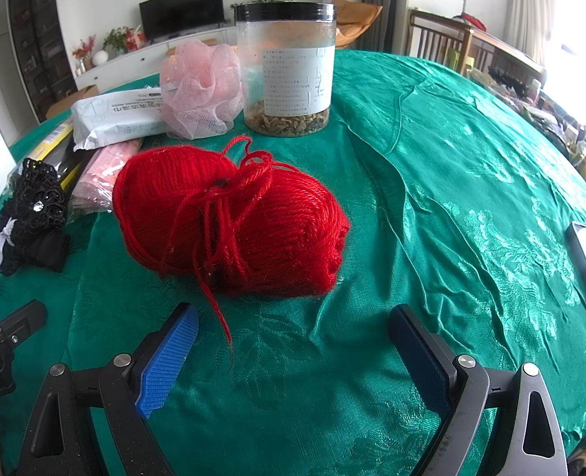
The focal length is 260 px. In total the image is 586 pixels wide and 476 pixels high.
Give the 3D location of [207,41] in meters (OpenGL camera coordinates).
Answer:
(-0.807, 1.866, -1.835)

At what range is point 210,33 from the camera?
73.18 inches

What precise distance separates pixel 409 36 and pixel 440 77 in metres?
2.052

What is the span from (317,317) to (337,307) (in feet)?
0.038

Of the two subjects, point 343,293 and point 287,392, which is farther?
point 343,293

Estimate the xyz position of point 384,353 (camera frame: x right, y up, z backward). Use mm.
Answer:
(43, -54, -107)

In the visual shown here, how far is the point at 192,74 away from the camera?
0.585 feet

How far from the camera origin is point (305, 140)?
0.703 feet

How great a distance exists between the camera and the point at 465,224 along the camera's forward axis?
156 mm

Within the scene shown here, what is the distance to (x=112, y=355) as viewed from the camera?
10.1 cm

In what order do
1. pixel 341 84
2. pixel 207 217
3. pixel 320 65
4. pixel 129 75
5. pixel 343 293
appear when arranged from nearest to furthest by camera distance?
pixel 207 217 → pixel 343 293 → pixel 320 65 → pixel 341 84 → pixel 129 75

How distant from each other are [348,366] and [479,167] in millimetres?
230

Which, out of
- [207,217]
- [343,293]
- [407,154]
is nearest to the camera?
[207,217]

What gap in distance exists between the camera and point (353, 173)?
0.609 ft

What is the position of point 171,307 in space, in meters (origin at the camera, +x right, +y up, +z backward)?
(-0.063, -0.037, -0.121)

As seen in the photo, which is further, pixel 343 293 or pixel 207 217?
pixel 343 293

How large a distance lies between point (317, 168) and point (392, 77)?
1.069ft

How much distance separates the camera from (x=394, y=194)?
0.546 ft

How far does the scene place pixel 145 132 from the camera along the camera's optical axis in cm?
19.9

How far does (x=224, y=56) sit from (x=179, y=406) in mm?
256

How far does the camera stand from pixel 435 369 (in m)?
0.067

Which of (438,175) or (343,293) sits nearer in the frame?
(343,293)

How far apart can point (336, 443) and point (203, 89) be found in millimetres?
250
